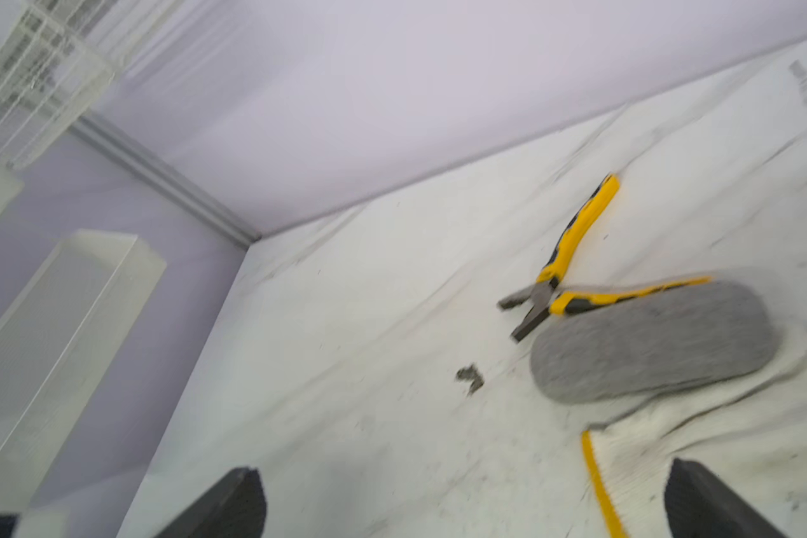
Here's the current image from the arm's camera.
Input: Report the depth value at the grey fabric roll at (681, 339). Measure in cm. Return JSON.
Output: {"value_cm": 27.8}
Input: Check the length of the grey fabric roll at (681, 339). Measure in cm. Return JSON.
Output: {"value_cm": 15.7}
